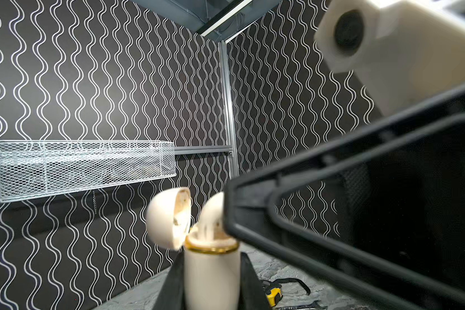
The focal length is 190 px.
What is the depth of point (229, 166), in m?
1.030
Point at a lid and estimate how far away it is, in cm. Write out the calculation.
Pixel: (167, 219)
Opposite edges: (167, 248), (168, 189)
Size in pixels = √((168 − 167)² + (248 − 189)²) = 59 px
Actual size ≈ 2.3 cm
Distance = focal length × actual size / size in pixels = 190 × 2.3 / 59 = 7.4 cm
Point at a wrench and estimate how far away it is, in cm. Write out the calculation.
Pixel: (313, 306)
Opposite edges: (277, 307), (326, 306)
Size in pixels = √((326 − 277)² + (307 − 306)²) = 49 px
Actual size ≈ 11.1 cm
Distance = focal length × actual size / size in pixels = 190 × 11.1 / 49 = 43.0 cm
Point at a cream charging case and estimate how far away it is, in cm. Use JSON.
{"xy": [212, 261], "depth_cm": 6.4}
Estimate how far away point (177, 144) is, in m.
0.803
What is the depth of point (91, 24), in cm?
60.6
